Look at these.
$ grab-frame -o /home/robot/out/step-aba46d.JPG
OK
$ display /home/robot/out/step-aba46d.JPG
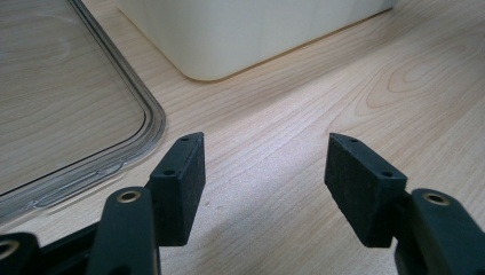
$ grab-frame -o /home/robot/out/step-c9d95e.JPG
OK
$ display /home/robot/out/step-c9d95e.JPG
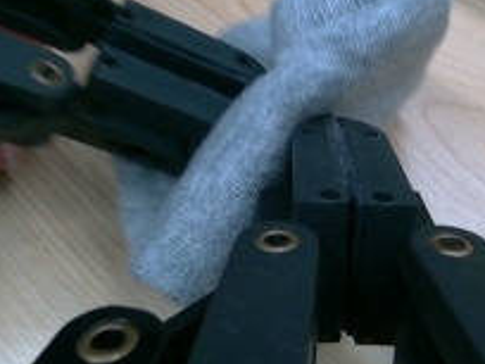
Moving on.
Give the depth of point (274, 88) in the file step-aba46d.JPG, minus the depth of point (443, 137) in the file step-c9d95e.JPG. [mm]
52 millimeters
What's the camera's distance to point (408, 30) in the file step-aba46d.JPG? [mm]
260 millimeters
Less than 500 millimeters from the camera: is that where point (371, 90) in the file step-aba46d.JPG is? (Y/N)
Y
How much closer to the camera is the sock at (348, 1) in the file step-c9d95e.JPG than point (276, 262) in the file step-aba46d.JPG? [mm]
24 millimeters
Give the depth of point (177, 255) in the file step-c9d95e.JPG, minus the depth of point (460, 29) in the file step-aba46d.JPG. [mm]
-169 millimeters
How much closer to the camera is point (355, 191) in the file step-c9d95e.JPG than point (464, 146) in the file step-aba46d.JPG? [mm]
82 millimeters
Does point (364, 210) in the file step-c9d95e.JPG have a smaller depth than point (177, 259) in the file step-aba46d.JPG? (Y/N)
Y
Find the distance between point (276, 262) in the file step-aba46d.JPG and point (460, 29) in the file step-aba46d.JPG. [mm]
319 millimeters
